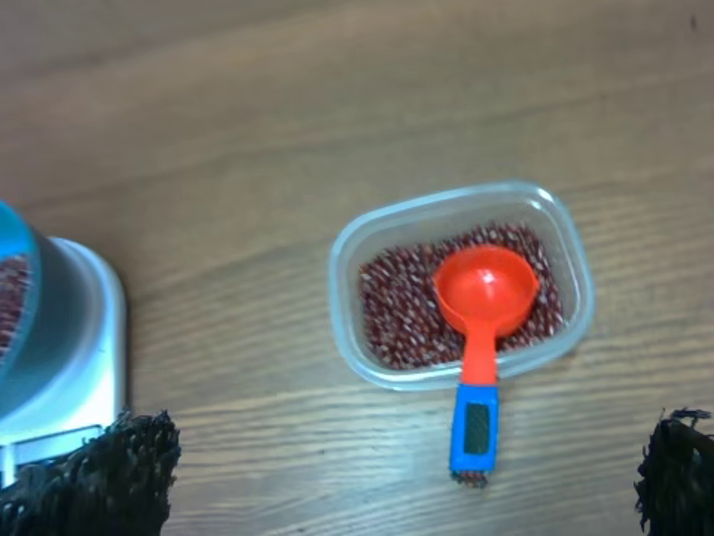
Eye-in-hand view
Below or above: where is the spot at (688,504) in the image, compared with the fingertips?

below

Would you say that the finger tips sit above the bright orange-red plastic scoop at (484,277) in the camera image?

no

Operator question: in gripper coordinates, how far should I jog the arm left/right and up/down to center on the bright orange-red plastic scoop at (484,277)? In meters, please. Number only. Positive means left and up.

(-0.046, -0.076)

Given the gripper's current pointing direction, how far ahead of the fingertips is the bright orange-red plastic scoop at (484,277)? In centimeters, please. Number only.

23.1

